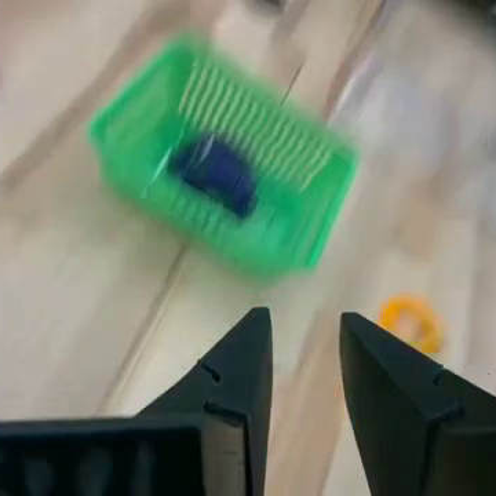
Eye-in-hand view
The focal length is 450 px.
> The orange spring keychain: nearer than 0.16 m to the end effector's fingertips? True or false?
False
